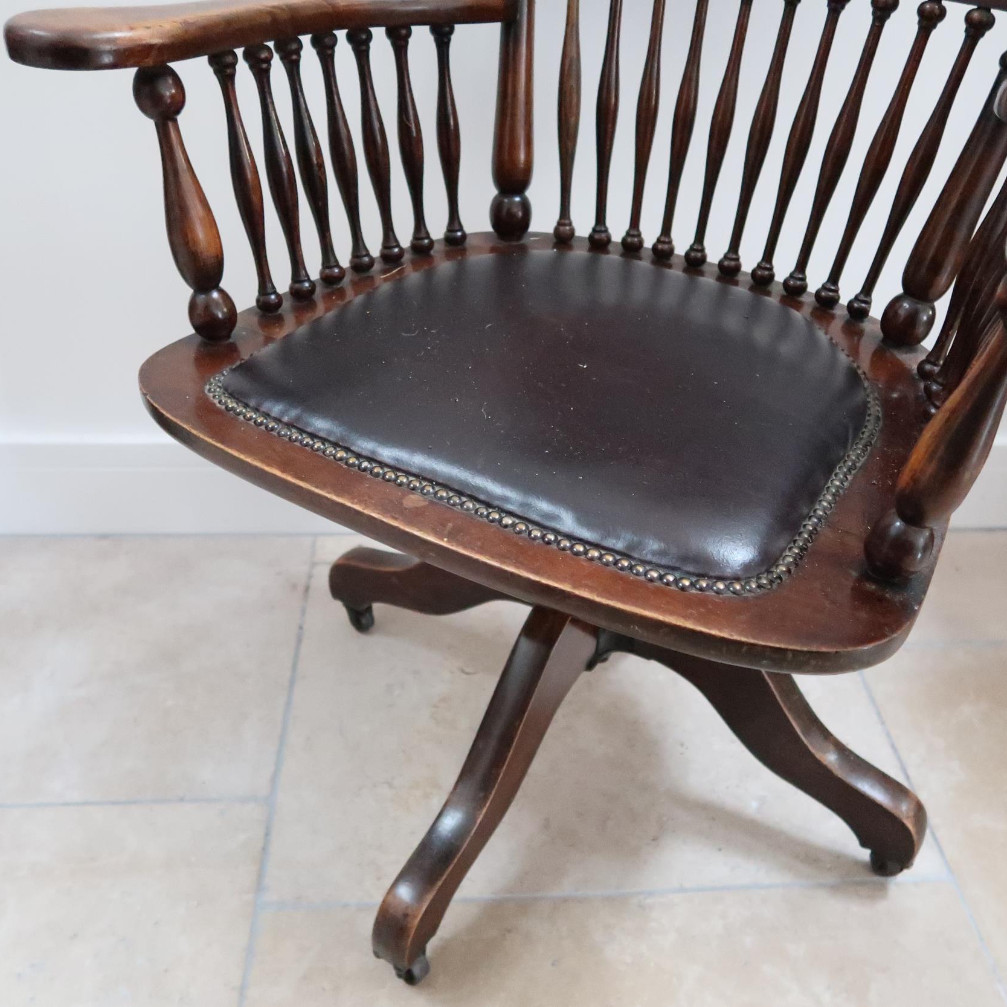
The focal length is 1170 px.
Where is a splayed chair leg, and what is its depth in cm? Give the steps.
Position in the image: (483, 785)
Edge pixels: (392, 966), (568, 616)
Span in the image = √((568 - 392)² + (966 - 616)²) = 392 px
Actual span ≈ 28.4 cm
Depth = focal length · actual span / span in the image = 1170 · 28.4 / 392 = 84.8 cm
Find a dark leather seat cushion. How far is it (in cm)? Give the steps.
Position in the image: (586, 400)
Edge pixels: (232, 369), (867, 450)
Span in the image = √((867 - 232)² + (450 - 369)²) = 640 px
Actual span ≈ 39.0 cm
Depth = focal length · actual span / span in the image = 1170 · 39.0 / 640 = 71.3 cm
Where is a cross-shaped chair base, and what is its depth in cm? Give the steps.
Position in the image: (533, 714)
Edge pixels: (351, 624), (918, 800)
Span in the image = √((918 - 351)² + (800 - 624)²) = 594 px
Actual span ≈ 44.3 cm
Depth = focal length · actual span / span in the image = 1170 · 44.3 / 594 = 87.3 cm
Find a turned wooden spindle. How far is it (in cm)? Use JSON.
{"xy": [958, 437], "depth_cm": 57.7}
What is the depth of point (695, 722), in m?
1.070
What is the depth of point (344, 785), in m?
0.990
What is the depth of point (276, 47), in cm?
72.5
